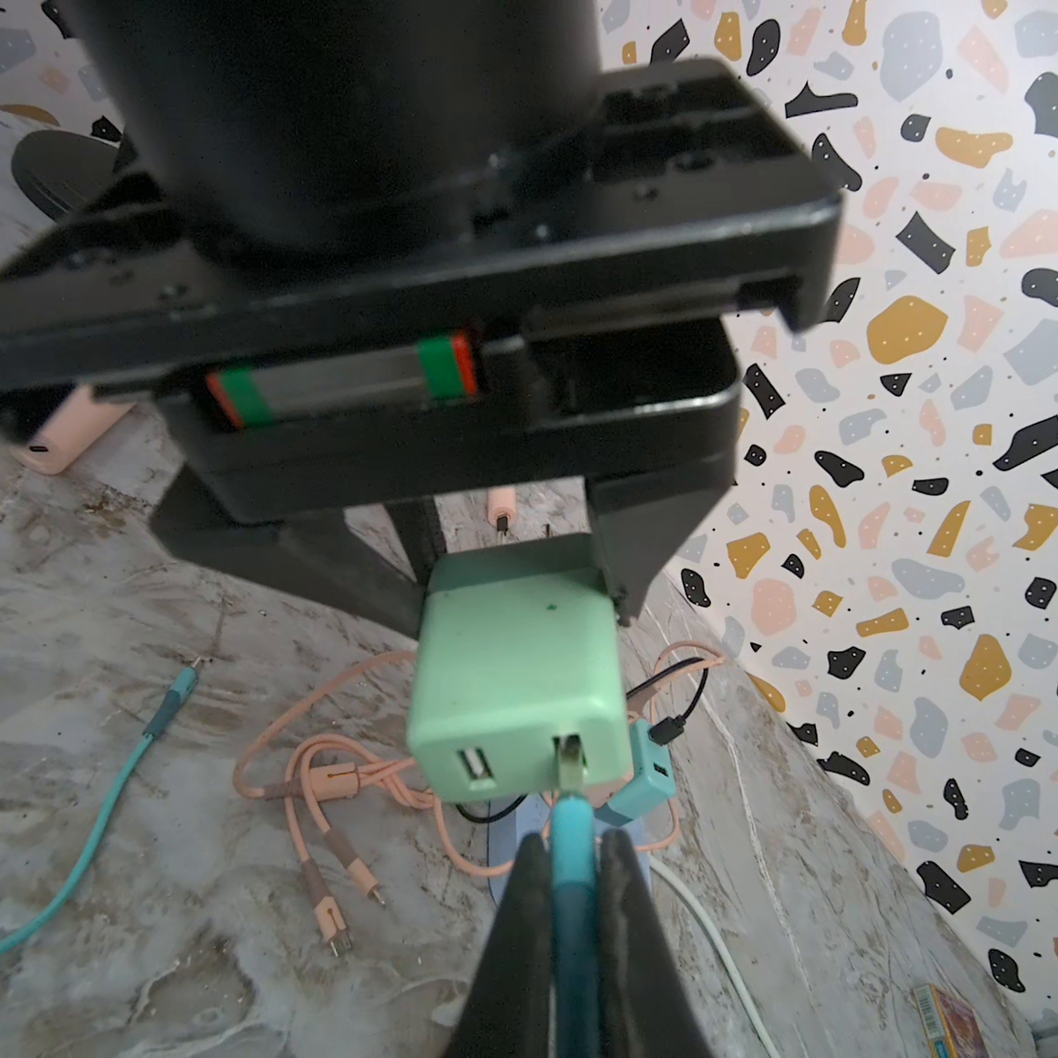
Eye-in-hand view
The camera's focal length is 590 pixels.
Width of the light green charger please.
38 mm
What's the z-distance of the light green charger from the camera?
108 mm
